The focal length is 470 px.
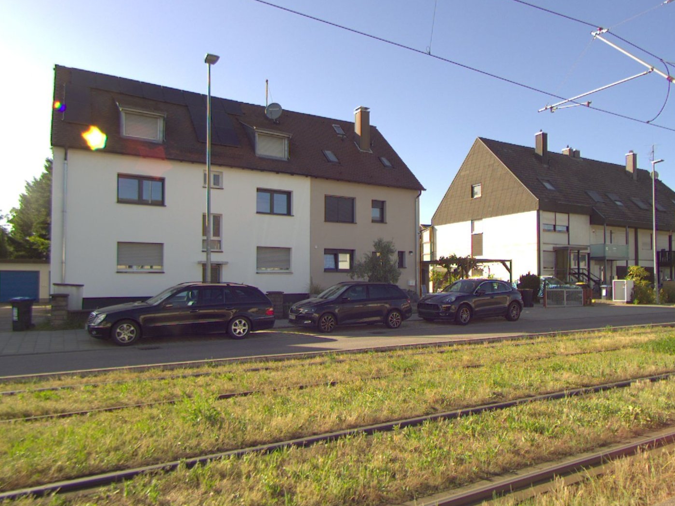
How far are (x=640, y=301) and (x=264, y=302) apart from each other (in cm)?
2411

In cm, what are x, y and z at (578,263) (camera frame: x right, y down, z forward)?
(1839, 75, 3620)

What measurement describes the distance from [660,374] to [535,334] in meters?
4.60

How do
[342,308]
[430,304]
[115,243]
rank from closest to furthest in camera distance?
[342,308]
[430,304]
[115,243]

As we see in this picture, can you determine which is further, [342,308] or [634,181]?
[634,181]

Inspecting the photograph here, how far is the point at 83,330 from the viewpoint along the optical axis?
1301cm

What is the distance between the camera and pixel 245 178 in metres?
23.2

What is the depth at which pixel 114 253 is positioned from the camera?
66.6 ft

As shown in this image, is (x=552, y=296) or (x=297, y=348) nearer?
(x=297, y=348)

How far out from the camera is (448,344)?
9.69 metres

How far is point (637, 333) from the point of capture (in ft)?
37.2

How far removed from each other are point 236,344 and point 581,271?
3301cm

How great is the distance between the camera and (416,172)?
94.7ft

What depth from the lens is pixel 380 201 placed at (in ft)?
89.8

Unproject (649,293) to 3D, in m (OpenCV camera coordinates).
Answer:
(19.59, 2.46, 29.85)

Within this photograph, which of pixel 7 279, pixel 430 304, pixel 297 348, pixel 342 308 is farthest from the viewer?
pixel 7 279

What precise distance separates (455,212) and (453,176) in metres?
3.00

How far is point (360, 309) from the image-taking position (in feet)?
49.3

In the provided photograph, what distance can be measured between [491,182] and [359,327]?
26.2m

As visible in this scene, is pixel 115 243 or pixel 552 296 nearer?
pixel 115 243

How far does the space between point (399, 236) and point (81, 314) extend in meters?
17.8

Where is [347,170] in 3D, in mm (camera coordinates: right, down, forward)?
(564, -4321, 26077)

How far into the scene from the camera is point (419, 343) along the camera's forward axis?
406 inches
